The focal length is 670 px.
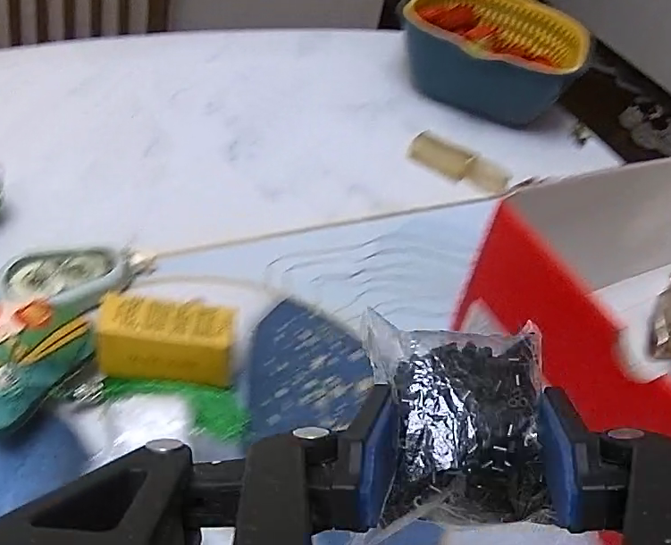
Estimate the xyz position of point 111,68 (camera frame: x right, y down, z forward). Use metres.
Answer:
(-0.209, -0.178, 0.563)

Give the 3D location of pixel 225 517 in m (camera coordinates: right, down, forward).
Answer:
(-0.018, 0.037, 0.096)

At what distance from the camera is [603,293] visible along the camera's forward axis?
44.4cm

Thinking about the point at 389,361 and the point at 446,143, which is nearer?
the point at 389,361

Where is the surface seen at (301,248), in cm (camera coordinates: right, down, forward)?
(-2.2, -1.5, 43.8)

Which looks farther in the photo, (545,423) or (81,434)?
(81,434)

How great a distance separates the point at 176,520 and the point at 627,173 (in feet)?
1.16

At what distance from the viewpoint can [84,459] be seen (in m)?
0.31

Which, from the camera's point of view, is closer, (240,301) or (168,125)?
(240,301)

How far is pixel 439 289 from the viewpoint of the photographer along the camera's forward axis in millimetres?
430

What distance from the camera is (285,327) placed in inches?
15.30

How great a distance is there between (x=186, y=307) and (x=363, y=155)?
231 millimetres

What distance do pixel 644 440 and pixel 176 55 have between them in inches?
22.87

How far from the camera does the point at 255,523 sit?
8.0 cm

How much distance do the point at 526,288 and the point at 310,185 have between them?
21.5cm

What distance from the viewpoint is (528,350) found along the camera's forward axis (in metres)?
0.16

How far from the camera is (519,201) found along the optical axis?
332mm

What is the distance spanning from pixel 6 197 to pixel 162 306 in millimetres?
178

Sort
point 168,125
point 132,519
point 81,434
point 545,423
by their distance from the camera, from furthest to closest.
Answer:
point 168,125, point 81,434, point 545,423, point 132,519

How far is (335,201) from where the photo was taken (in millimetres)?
478

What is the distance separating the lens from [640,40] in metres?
2.16

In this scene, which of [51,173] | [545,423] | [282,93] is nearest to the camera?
[545,423]

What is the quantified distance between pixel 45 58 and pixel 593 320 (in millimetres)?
527
